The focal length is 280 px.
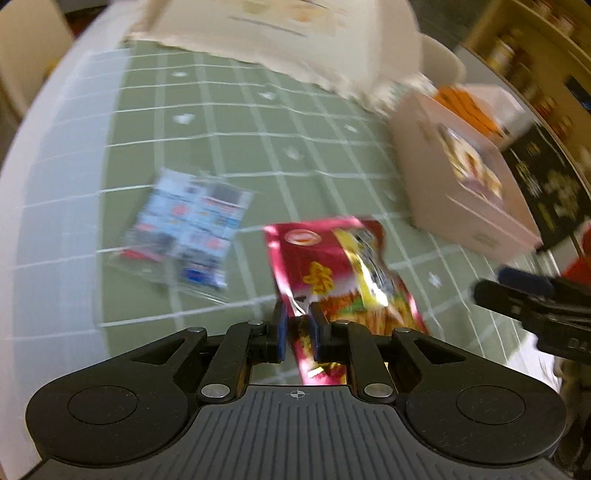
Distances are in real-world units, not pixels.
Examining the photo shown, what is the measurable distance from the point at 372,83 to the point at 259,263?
1.122ft

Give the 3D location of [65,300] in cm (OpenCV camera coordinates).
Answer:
(-14.1, 3.5, 12.2)

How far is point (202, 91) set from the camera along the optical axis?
25.6cm

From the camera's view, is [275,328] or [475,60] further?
[475,60]

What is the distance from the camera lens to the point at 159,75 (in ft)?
0.819

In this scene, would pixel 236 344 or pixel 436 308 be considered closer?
pixel 236 344

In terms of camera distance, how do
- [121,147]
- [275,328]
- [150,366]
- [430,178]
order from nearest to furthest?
[150,366], [275,328], [121,147], [430,178]

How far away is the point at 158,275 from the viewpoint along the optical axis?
154 millimetres

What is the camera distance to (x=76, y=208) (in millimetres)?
151

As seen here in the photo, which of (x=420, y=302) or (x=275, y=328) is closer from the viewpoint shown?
(x=275, y=328)

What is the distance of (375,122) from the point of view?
13.47 inches

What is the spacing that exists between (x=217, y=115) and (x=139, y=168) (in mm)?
99

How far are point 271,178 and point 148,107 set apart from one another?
0.148 metres

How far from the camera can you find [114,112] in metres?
0.202

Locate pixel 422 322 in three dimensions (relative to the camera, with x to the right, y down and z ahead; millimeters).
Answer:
(104, 65, 204)

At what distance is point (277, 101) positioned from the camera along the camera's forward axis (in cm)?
28.7

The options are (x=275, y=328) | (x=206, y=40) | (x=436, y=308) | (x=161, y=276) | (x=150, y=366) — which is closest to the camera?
(x=150, y=366)

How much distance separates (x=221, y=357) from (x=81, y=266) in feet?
0.431

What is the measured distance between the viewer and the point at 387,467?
36 mm

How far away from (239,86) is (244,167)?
0.446ft

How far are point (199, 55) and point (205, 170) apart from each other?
22.9 cm

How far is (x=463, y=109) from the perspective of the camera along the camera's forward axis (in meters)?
0.427

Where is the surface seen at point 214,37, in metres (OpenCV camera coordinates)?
(-0.120, -0.301, 0.306)
